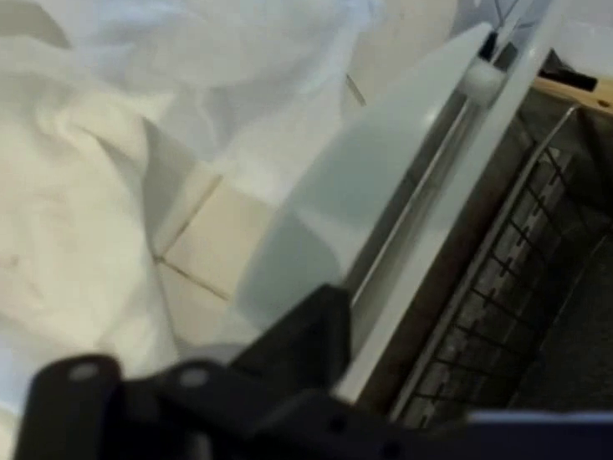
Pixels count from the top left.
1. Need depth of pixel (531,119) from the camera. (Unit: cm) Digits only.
33.1
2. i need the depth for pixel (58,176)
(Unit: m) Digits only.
0.193
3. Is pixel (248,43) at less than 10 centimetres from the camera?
no
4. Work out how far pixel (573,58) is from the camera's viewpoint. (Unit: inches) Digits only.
11.2
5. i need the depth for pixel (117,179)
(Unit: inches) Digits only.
8.1
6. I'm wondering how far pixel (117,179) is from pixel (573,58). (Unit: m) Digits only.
0.216
